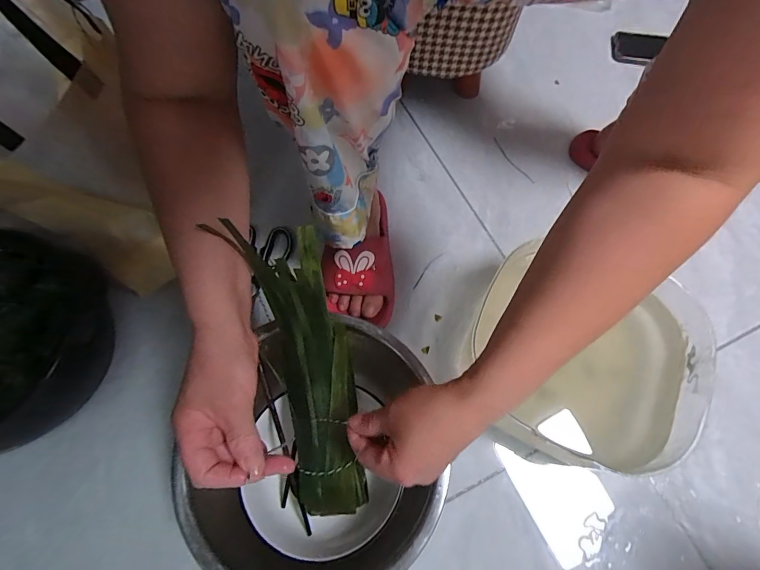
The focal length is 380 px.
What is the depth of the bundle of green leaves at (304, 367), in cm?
39.3
